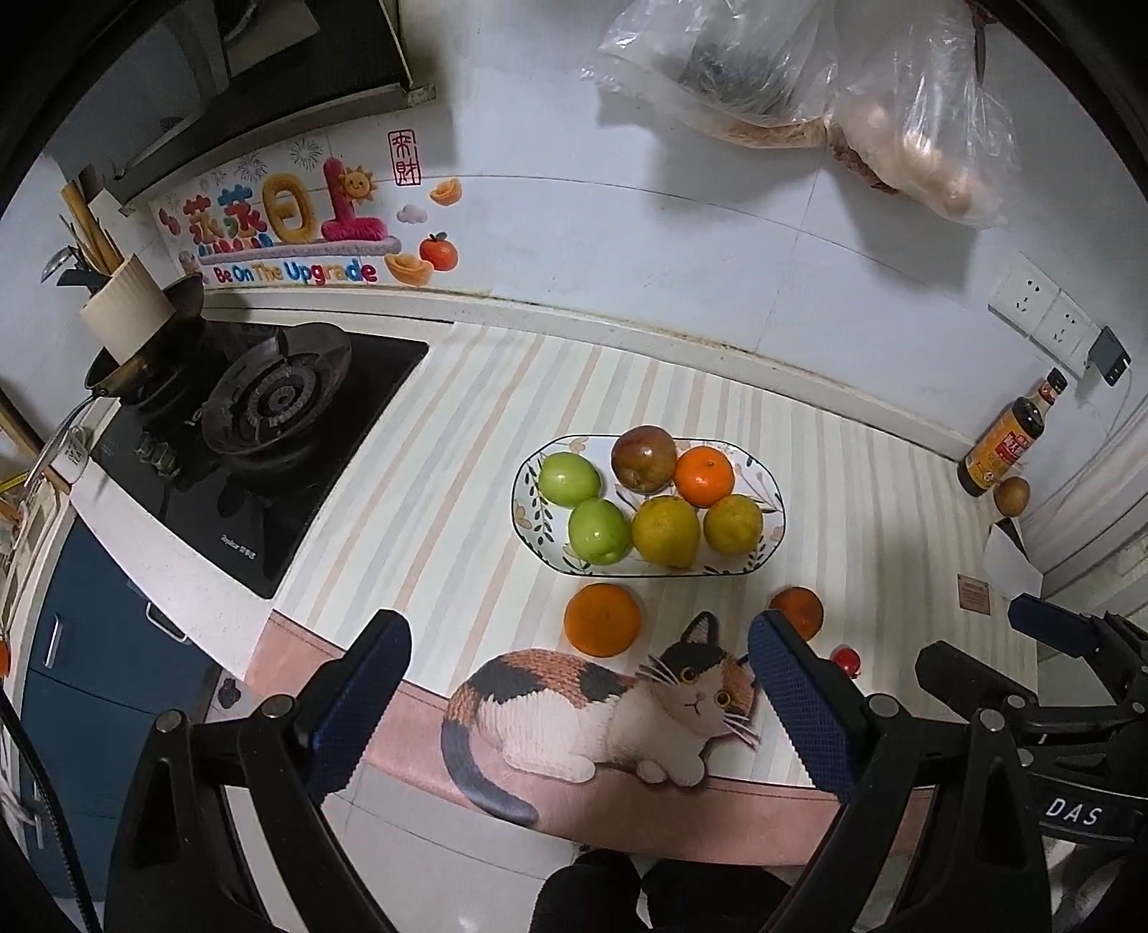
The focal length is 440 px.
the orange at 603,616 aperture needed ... 6.3cm.
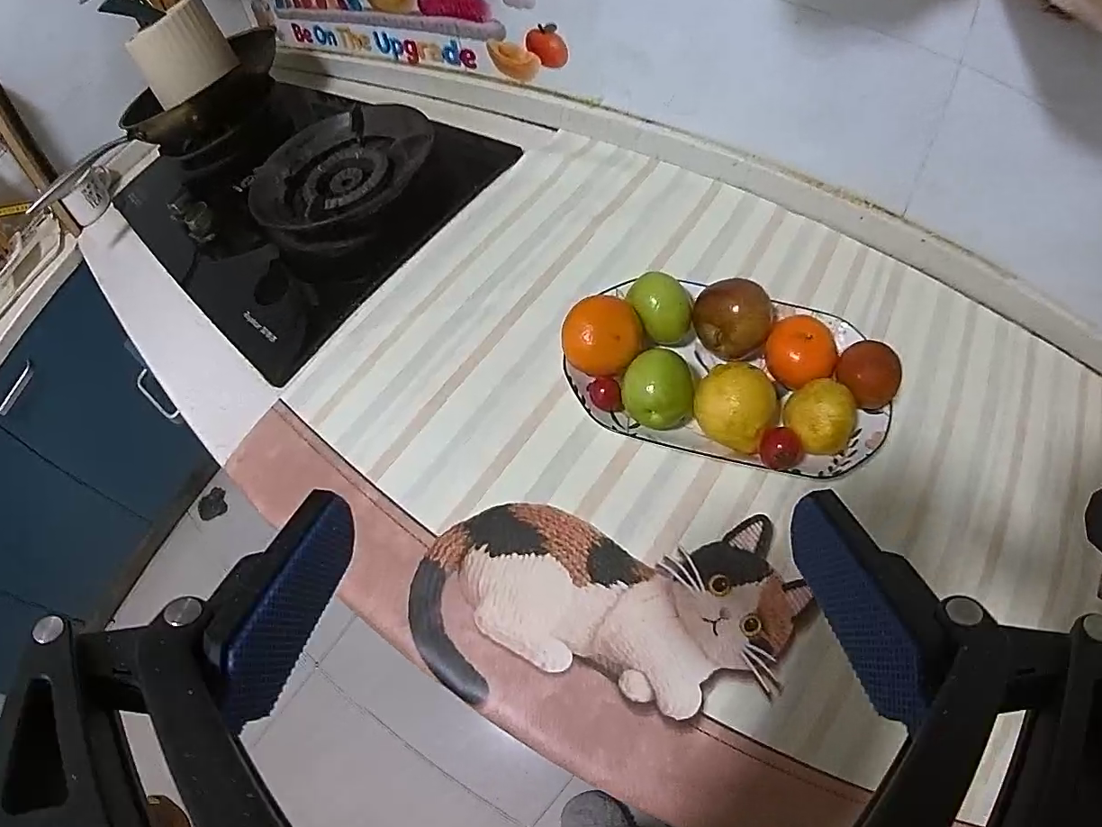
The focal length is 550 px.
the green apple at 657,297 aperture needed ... 4.5cm.
